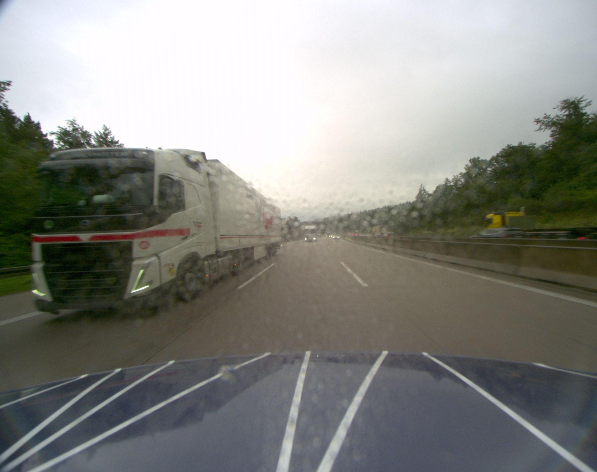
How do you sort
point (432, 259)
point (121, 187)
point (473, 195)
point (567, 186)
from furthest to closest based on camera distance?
point (473, 195), point (567, 186), point (432, 259), point (121, 187)

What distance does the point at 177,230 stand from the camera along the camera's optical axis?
5262 mm

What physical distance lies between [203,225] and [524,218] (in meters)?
26.7

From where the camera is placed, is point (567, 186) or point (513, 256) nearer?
point (513, 256)

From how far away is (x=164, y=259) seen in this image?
483 centimetres

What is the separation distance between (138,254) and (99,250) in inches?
30.1

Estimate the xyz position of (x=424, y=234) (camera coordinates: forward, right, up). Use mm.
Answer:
(61602, 35100, 511)

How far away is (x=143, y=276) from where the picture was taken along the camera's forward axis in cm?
439

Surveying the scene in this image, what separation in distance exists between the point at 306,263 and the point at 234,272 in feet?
18.1

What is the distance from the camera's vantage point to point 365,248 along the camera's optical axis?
981 inches

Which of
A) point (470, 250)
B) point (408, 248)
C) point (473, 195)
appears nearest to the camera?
point (470, 250)

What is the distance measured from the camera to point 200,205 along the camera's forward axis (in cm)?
638

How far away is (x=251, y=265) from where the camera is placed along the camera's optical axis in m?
13.3

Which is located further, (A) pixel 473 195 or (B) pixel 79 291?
(A) pixel 473 195

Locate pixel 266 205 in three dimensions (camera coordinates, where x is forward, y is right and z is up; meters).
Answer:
(14.55, -1.99, 1.90)

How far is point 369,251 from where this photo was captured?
70.4 feet

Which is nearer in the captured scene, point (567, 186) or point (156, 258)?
point (156, 258)

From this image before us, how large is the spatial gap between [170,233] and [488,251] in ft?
34.5

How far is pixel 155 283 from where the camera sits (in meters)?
4.56

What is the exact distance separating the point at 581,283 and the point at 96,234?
10.9m

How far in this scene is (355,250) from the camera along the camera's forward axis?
2261 cm

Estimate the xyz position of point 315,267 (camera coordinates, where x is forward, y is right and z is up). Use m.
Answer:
(12.05, 0.93, -1.67)

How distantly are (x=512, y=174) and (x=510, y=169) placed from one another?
16.5ft
